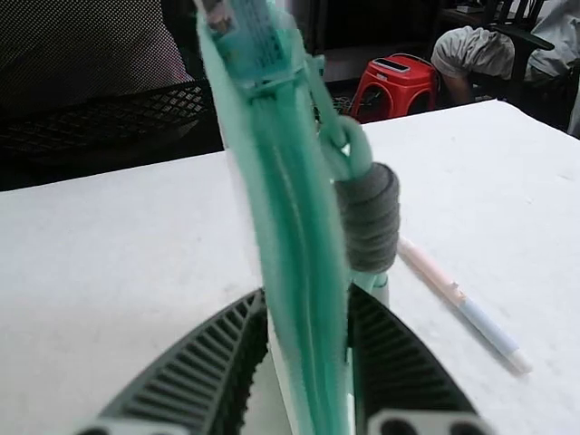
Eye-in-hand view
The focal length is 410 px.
Quick one: the red stool near (399, 83) nearer the lens than the surface at (482, 231)?
(1) Yes
(2) No
Answer: 2
Give me the depth of the surface at (348, 54).
(1) 130.5 centimetres
(2) 220.7 centimetres
Answer: 2
Camera distance of the surface at (406, 260)?
(1) 37.1 centimetres
(2) 22.4 centimetres
Answer: 1
If you stretched a string from the red stool near (399, 83) straight to the surface at (406, 260), how long would it be?
(1) 97.4 centimetres
(2) 172.5 centimetres
Answer: 2
